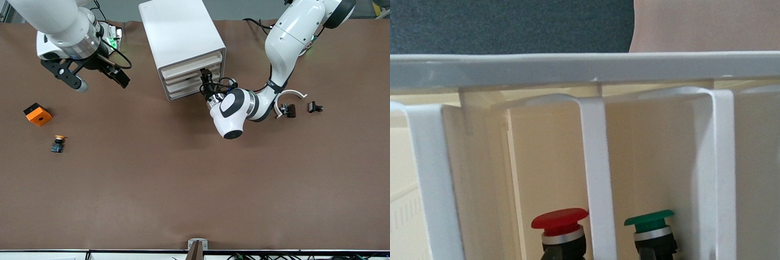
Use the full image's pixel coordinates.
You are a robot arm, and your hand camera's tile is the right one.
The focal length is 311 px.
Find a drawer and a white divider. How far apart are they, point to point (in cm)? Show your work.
Drawer: at (600, 71), depth ≈ 13.8 cm
White divider: at (600, 228), depth ≈ 15.2 cm
Difference across the image ≈ 7.3 cm
Depth difference = 15.2 - 13.8 = 1.4 cm
Distance = √(difference across the image² + depth difference²) = √(7.3² + 1.4²) = 7.4 cm
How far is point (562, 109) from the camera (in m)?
0.18
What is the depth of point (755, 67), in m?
0.16
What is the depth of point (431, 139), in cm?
11.6
